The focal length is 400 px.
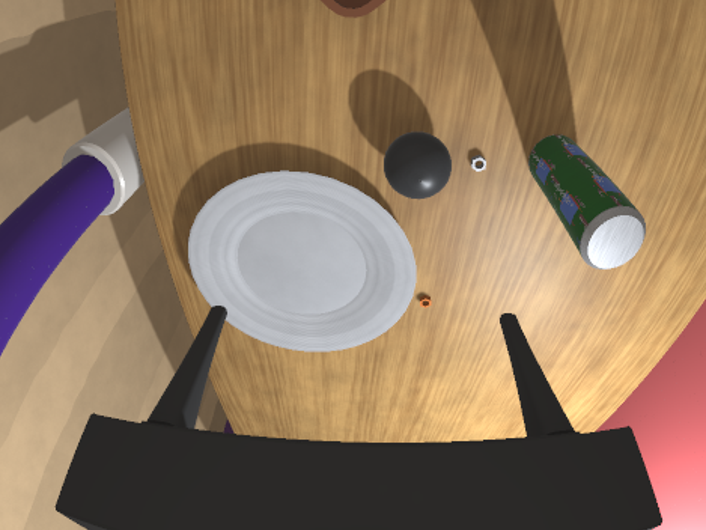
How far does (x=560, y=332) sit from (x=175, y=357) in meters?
0.89

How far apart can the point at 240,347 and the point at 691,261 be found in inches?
24.81

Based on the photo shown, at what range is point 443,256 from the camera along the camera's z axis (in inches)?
16.18

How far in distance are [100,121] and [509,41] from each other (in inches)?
25.09

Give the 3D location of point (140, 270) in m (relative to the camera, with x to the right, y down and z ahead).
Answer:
(-0.452, 0.008, 0.760)

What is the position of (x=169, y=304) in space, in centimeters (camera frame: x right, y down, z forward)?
(-45.5, 9.5, 90.2)

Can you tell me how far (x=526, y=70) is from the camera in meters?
0.28

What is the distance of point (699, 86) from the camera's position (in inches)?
9.85

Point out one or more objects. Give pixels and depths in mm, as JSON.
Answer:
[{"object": "can", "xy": [587, 202], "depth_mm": 231}, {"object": "nut", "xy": [477, 158], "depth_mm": 331}, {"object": "plate", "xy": [301, 261], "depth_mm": 424}, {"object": "ball", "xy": [417, 164], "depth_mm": 291}]

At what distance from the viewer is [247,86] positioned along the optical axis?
1.016 ft

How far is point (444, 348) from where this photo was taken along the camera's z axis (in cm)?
50.6

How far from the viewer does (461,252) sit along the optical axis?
0.41 metres

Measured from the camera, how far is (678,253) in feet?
1.23

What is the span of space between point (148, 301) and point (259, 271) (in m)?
0.51

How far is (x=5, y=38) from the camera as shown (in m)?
0.30
